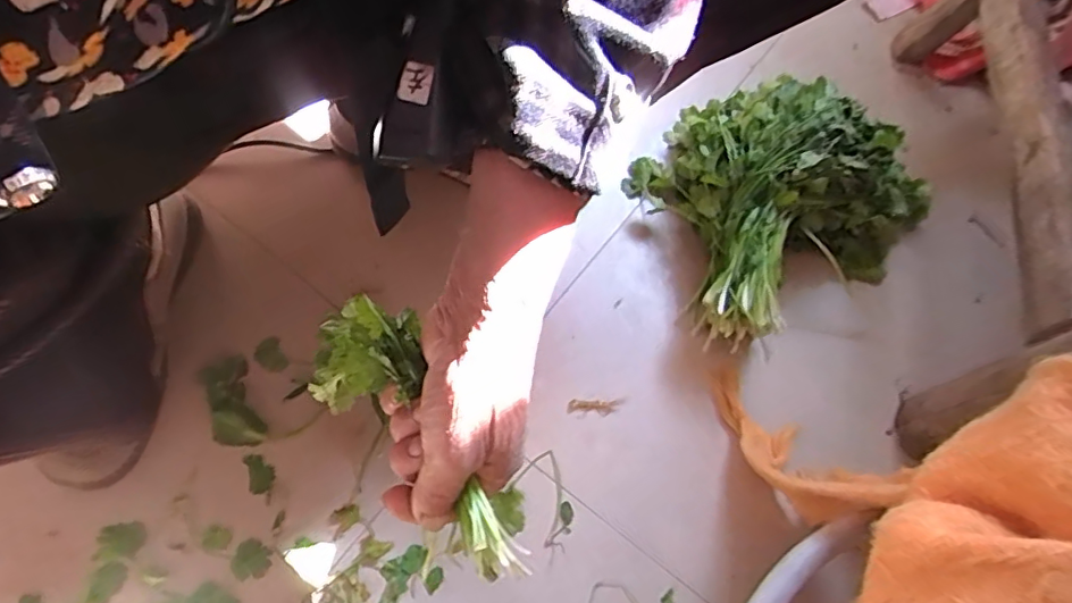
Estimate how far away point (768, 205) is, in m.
0.45
